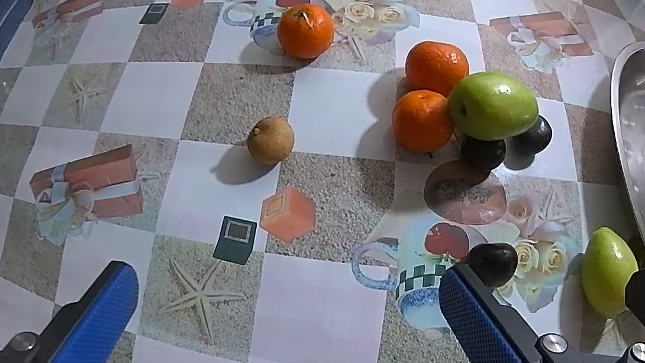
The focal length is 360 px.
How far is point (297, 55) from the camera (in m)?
0.229
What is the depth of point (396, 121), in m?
0.193
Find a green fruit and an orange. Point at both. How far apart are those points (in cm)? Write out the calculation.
Green fruit: pixel (491, 105), depth ≈ 15.4 cm
Orange: pixel (422, 124), depth ≈ 18.2 cm
Gap across the image ≈ 2.8 cm
Depth gap = 18.2 - 15.4 = 2.8 cm
Straight-line distance = sqrt(gap across the image^2 + depth gap^2) = sqrt(2.8^2 + 2.8^2) = 4.0 cm
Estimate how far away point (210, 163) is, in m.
0.216
